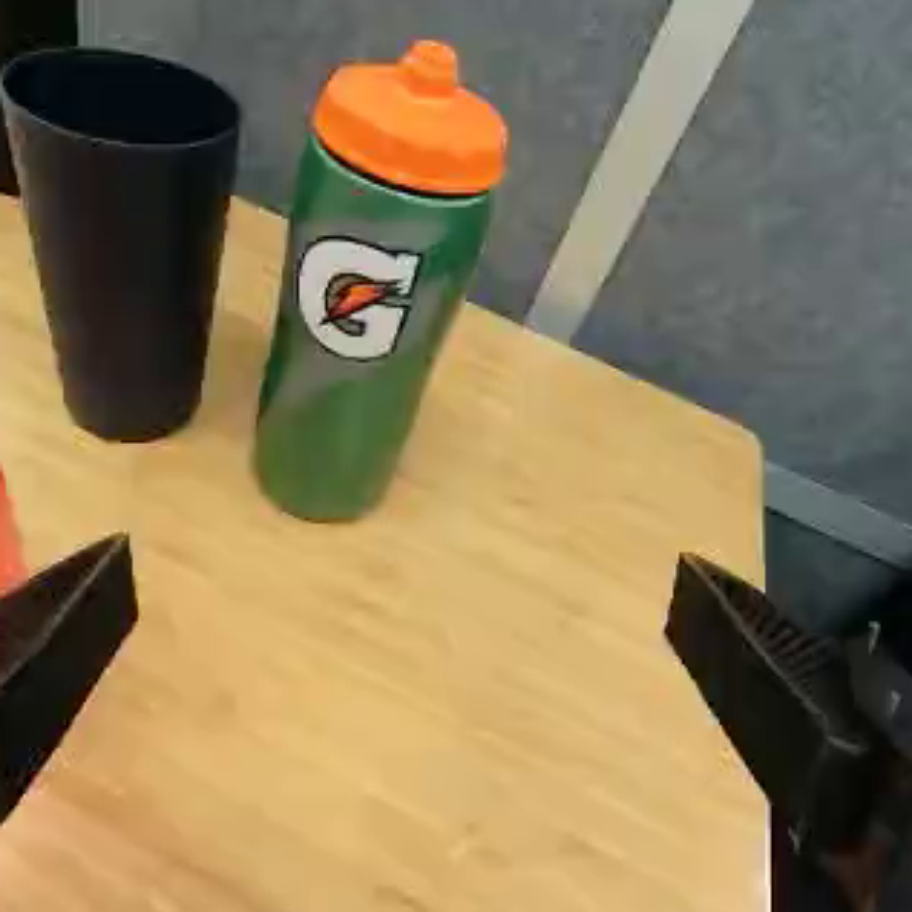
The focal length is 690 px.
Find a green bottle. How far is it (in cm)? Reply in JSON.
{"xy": [404, 156], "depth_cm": 23.3}
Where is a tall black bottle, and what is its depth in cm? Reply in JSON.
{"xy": [24, 12], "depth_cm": 41.9}
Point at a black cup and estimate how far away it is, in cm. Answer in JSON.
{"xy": [148, 234], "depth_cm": 27.8}
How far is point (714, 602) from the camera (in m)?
0.16
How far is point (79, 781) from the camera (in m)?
0.26
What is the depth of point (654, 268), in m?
0.52
